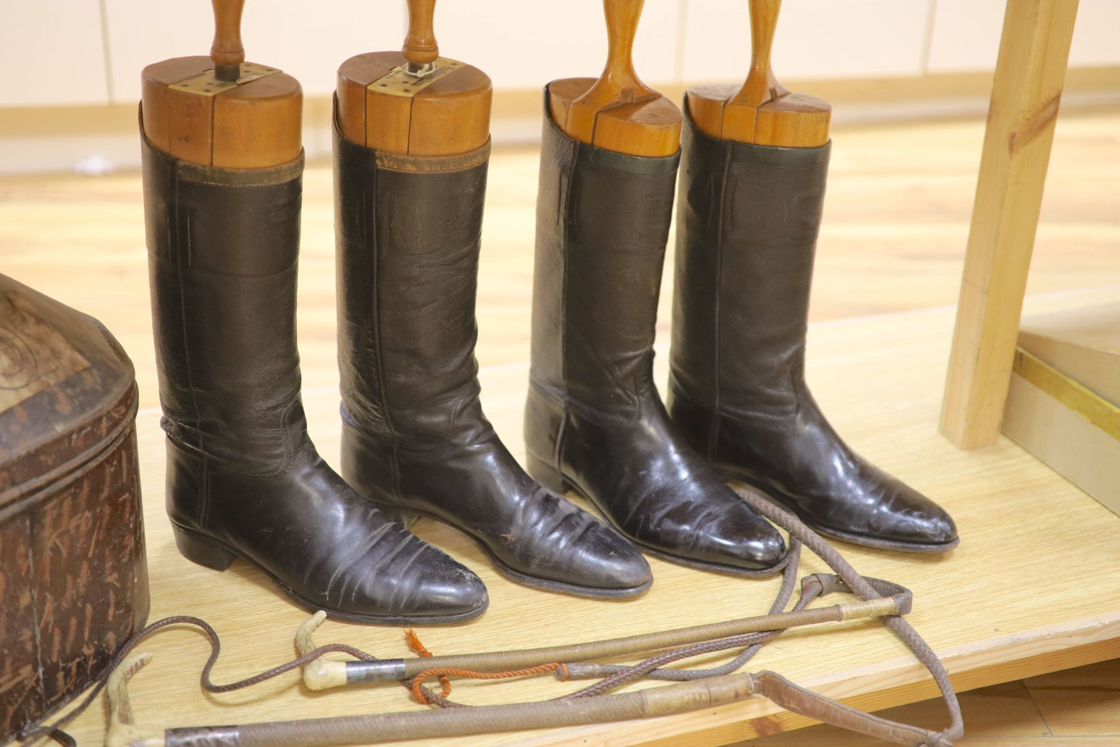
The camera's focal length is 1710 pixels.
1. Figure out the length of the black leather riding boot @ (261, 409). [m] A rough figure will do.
0.47 metres
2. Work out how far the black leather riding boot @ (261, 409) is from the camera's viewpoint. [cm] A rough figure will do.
154 centimetres
